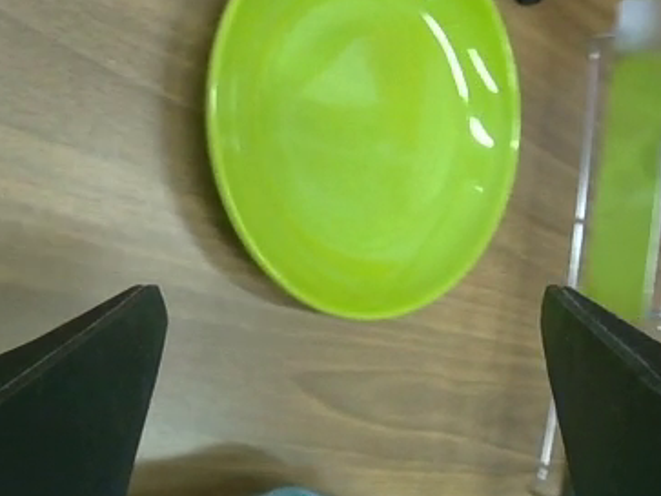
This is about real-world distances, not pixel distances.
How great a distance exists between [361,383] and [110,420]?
18.0cm

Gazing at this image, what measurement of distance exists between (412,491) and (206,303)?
13.8 centimetres

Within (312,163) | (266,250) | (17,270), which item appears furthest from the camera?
(312,163)

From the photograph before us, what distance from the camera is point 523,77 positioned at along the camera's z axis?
1.101ft

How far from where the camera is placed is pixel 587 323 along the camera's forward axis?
4.53 inches

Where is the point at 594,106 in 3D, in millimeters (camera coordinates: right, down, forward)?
(143, -76, 373)

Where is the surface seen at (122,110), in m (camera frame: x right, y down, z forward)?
(-0.064, -0.043, 0.222)

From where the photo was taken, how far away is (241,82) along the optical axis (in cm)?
23.4

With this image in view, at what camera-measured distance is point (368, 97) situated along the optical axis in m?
0.276

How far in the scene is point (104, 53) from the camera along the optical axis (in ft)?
0.712

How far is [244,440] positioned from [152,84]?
0.128 metres

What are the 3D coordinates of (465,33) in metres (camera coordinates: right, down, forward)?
(0.057, -0.090, 0.294)

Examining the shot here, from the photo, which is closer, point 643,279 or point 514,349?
point 643,279

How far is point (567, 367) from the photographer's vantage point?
126mm

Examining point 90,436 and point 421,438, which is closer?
point 90,436

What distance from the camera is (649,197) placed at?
282 millimetres

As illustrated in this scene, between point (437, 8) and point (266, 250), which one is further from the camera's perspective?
point (437, 8)

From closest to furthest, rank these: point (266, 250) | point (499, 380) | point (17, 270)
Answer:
point (17, 270), point (266, 250), point (499, 380)

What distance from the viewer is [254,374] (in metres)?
0.262

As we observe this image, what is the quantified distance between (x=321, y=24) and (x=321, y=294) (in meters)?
0.099

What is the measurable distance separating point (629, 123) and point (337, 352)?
15.8cm

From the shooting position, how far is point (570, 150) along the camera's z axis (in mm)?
364

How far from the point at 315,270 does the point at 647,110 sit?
15.5cm
